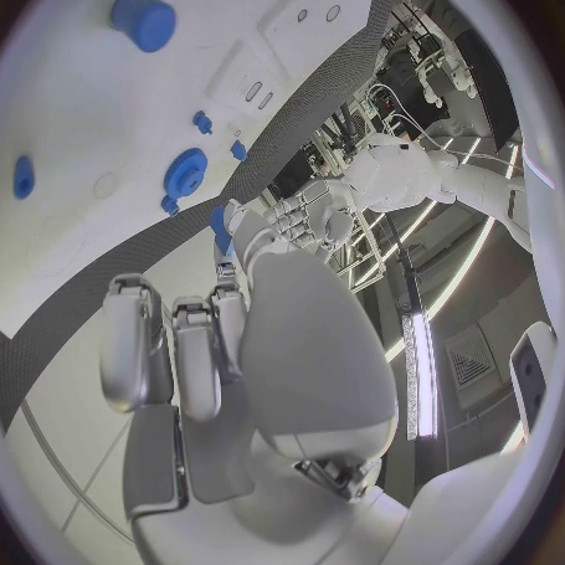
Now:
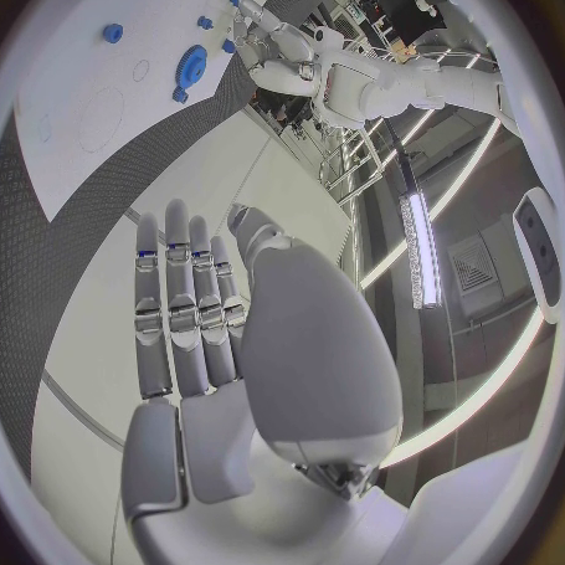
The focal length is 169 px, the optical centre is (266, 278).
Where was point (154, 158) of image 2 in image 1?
[139, 261]
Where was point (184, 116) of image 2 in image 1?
[177, 220]
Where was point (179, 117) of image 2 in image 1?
[170, 222]
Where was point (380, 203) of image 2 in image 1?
[379, 300]
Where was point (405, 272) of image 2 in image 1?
[401, 369]
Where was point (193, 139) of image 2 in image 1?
[190, 236]
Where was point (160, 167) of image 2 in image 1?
[148, 265]
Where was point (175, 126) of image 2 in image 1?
[165, 230]
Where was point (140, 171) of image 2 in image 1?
[121, 275]
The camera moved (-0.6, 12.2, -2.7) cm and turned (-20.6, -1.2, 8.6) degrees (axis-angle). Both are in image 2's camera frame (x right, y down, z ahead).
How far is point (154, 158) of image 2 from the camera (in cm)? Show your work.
Match in image 1: (139, 261)
Lens distortion: too large to triangulate
Depth ≈ 28.1 cm
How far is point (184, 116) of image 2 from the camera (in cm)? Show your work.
Match in image 1: (177, 220)
Lens distortion: too large to triangulate
Depth ≈ 27.7 cm
